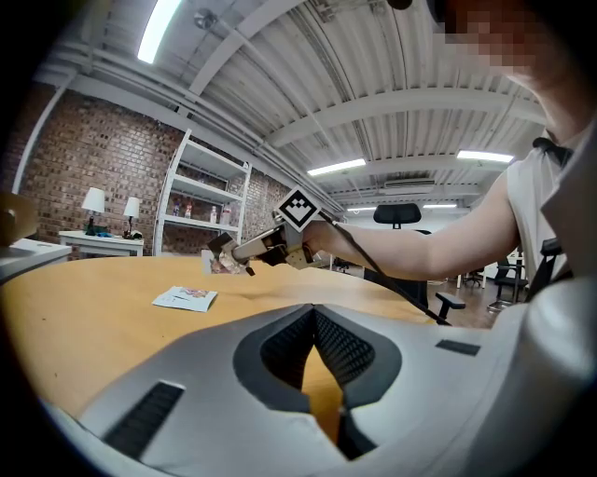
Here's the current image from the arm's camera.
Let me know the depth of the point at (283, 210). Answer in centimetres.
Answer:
23.5 centimetres
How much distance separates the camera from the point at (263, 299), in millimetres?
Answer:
275 millimetres
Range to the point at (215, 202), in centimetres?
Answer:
188.2 centimetres
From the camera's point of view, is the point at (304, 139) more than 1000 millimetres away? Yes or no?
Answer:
Yes
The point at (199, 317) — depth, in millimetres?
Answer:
157 millimetres
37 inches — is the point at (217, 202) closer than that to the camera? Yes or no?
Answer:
No
